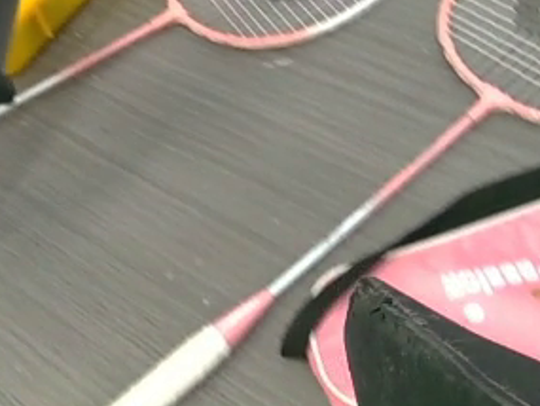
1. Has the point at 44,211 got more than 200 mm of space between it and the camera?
yes
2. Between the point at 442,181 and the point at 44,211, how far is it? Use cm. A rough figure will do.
roughly 30 cm
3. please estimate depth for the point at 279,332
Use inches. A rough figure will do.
Roughly 20 in from the viewpoint.
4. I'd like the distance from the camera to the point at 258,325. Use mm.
It's roughly 500 mm from the lens.
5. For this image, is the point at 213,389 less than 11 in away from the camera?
no
